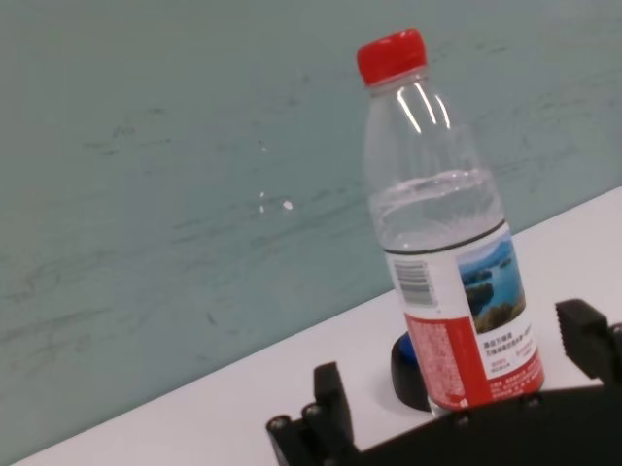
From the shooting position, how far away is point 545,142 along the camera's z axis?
0.69 m

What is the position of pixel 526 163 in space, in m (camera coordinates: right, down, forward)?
(0.242, -0.093, 0.682)

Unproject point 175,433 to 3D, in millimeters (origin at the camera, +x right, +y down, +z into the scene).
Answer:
(-113, 150, 466)

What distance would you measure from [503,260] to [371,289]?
0.34 meters

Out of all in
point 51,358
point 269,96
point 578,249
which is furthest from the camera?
point 578,249

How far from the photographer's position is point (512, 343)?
291 millimetres

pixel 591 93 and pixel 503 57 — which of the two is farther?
pixel 591 93

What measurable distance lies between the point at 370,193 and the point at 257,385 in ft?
0.86

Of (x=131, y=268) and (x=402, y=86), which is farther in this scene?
(x=131, y=268)

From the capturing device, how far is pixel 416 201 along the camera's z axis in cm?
28.1

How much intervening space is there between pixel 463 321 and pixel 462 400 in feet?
0.14

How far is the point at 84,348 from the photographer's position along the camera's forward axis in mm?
509

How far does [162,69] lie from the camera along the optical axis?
508 mm

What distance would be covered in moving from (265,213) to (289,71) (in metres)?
0.14

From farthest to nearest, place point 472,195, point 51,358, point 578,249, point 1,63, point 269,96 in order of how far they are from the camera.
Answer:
point 578,249, point 269,96, point 51,358, point 1,63, point 472,195

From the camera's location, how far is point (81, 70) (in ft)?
1.58

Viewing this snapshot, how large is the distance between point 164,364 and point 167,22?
0.30m

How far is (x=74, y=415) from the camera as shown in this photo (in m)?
0.51

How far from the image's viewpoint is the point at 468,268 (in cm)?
27.9

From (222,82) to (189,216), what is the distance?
126 mm

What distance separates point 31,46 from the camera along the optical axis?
0.47 meters

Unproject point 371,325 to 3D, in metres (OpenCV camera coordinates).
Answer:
(0.051, 0.078, 0.556)

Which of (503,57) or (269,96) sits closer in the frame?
(269,96)
